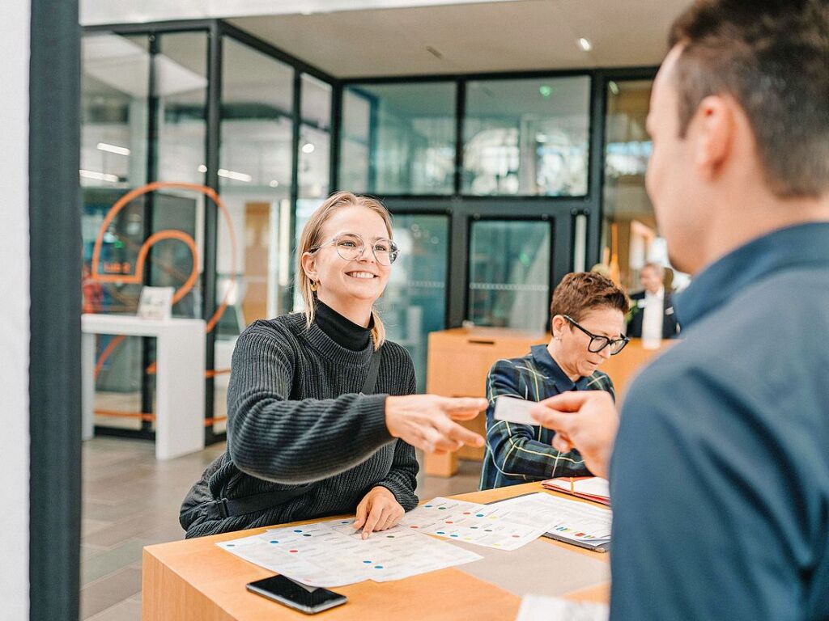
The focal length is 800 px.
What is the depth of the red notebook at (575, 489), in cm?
241.0
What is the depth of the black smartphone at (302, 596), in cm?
145.0
